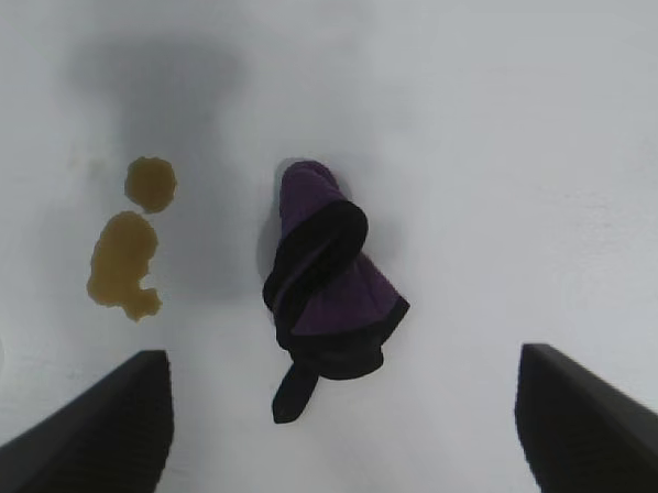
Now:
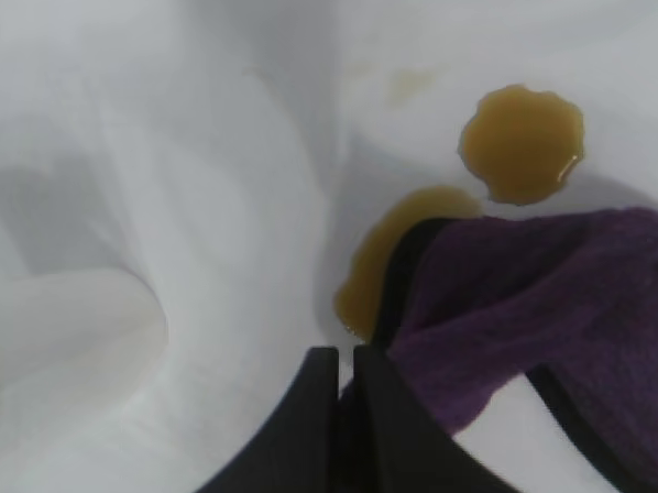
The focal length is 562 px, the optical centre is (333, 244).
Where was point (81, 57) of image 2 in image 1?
out of view
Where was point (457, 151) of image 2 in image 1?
[125, 194]
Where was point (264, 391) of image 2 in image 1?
[61, 355]
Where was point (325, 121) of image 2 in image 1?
[61, 195]
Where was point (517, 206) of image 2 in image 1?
[158, 213]
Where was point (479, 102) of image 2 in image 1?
[129, 168]
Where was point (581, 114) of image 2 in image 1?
[172, 164]
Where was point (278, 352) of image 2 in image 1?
[64, 329]
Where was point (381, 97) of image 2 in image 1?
[85, 176]
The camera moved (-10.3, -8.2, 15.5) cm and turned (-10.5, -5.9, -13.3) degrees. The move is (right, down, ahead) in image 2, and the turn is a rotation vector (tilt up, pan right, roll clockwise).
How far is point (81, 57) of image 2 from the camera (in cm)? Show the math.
Same point in image 1: out of view, so can't triangulate
Estimated depth ≈ 20.2 cm
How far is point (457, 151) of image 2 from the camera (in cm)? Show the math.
Same point in image 1: (125, 194)
Lens distortion: small
Corrected for the turn = (125, 194) rotated by (10.5, 5.9, 13.3) degrees = (210, 50)
Disparity in x = 210 - 457 = -247 px
Pixels from centre = 210 - 333 = -123 px
Depth = (focal length × move right - pixels from centre × move ahead) / disparity = (562 × (-10.3) - (-123) × 15.5) / (-247) = (-5788.6 - (-1906.5)) / (-247) = -3882.1 / (-247) = 15.7 cm
